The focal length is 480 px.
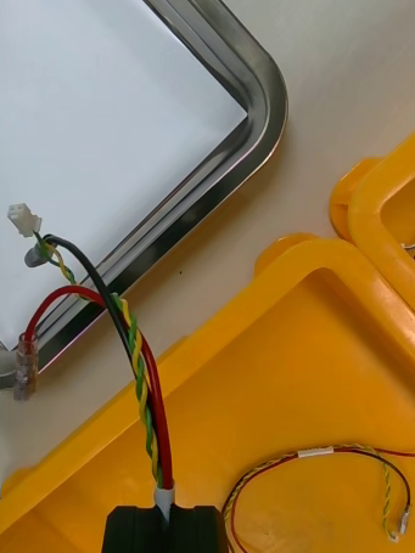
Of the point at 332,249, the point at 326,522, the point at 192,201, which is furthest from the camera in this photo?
the point at 326,522

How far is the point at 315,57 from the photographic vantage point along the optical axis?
275 mm

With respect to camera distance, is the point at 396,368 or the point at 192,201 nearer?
the point at 192,201

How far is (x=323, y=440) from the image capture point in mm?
326

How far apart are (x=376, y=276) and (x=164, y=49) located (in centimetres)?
16.9

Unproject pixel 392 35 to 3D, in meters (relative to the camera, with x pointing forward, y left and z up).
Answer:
(0.273, -0.101, 0.132)

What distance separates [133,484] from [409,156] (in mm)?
272

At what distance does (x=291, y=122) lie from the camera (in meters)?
0.283

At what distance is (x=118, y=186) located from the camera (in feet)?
0.942

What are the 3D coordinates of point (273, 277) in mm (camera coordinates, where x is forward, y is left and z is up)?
(234, -31, -1)

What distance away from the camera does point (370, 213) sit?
228 mm

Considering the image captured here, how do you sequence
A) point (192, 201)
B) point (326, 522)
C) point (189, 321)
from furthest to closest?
point (326, 522)
point (189, 321)
point (192, 201)

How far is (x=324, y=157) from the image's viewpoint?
288 millimetres

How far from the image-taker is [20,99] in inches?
10.85

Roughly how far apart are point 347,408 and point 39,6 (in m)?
0.308

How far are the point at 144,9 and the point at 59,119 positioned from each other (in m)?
0.078

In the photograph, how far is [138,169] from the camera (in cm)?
28.5

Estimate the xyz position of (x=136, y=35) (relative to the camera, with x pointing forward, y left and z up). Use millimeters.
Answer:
(269, 40, 135)

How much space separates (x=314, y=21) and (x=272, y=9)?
0.080 feet

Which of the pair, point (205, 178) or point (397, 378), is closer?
point (205, 178)

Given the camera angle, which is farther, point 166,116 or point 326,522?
point 326,522

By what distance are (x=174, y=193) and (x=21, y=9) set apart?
13.5 centimetres

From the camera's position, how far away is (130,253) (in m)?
0.276
